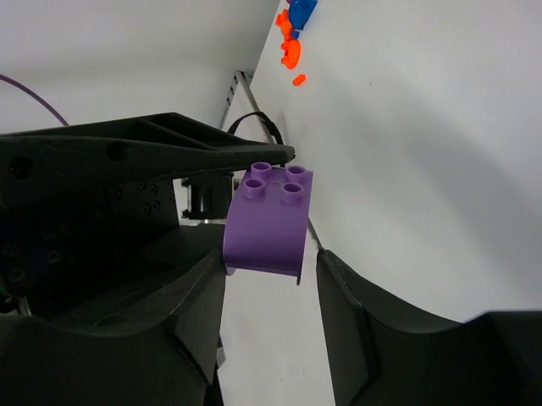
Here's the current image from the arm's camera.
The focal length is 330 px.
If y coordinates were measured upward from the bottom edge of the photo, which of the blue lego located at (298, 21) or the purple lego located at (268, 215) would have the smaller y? the purple lego
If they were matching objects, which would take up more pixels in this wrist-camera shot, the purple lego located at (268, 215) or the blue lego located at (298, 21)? the purple lego
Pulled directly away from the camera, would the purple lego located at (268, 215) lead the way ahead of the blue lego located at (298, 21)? no
